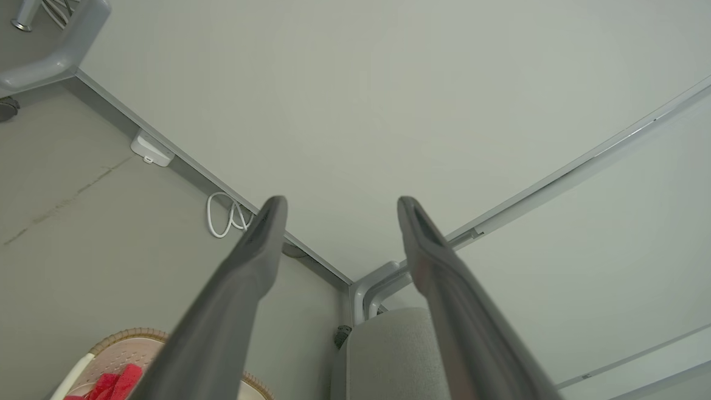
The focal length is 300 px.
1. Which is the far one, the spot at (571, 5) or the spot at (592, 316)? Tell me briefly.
The spot at (592, 316).
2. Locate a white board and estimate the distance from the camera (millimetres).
(421, 65), 622 millimetres
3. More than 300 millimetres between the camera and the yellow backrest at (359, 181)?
I can't spot any yellow backrest.
